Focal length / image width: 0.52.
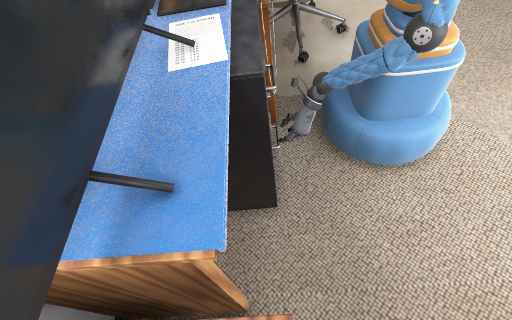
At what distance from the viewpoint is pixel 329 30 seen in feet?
6.375

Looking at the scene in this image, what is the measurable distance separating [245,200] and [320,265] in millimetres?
389

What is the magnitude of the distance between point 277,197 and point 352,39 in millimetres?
1285

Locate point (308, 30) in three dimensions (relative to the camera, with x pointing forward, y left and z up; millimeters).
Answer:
(1972, -378, 932)

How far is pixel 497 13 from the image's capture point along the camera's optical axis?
184.6cm

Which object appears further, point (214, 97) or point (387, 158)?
point (387, 158)

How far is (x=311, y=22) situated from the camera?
202.6 cm

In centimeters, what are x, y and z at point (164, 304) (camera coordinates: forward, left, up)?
(76.5, 25.5, -40.3)

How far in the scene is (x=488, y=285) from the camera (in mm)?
962

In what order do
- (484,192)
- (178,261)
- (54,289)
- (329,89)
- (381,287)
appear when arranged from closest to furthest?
(178,261) < (54,289) < (329,89) < (381,287) < (484,192)

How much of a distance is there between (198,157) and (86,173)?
167 mm

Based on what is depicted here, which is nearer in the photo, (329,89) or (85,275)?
(85,275)

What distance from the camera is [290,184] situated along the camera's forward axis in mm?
1276

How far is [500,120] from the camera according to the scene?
4.434 ft

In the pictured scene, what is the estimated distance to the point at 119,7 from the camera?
0.532 metres

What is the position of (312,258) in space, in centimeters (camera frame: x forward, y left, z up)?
(107.8, -22.2, -38.8)

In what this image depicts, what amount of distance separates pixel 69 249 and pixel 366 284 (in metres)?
0.964

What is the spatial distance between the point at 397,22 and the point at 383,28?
0.063 meters

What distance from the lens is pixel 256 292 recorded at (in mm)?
1031

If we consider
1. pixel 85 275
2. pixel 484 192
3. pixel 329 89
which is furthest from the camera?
pixel 484 192

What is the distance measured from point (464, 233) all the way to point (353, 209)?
41.6 cm

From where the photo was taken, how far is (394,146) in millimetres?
1156

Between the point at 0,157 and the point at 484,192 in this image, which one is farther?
the point at 484,192
